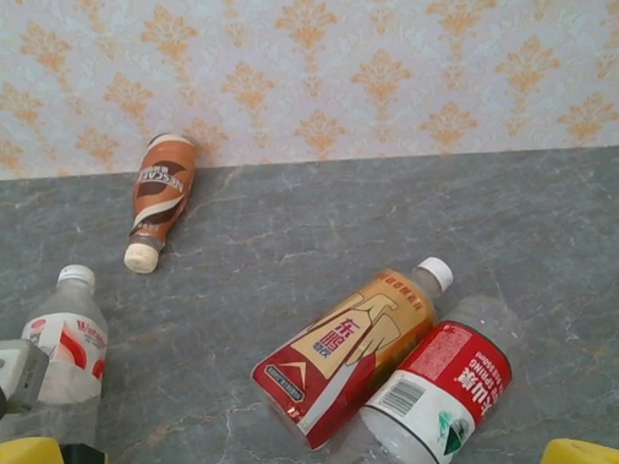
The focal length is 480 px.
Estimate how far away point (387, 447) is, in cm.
30.9
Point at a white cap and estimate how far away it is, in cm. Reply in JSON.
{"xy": [141, 260], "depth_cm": 48.0}
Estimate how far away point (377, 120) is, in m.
0.53
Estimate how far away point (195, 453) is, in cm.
37.4
